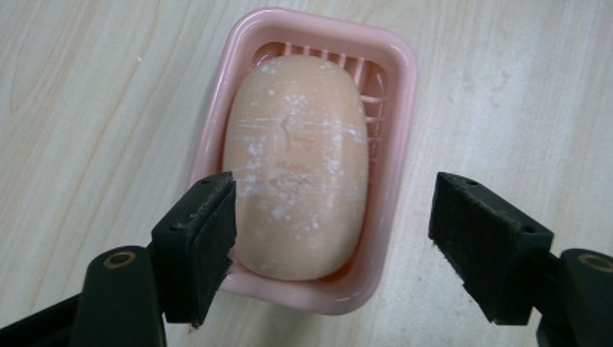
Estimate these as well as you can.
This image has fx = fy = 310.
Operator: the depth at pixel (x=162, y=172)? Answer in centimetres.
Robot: Looks like 16.2 cm.
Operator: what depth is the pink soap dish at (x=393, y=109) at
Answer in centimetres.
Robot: I'd say 13.6 cm.
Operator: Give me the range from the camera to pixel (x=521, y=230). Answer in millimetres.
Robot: That's 65 mm.
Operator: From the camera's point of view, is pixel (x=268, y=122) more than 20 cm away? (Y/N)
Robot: N
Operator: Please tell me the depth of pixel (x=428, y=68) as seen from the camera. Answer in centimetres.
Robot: I'd say 16.8 cm.
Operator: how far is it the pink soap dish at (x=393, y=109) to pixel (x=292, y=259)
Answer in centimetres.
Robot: approx 7.6 cm
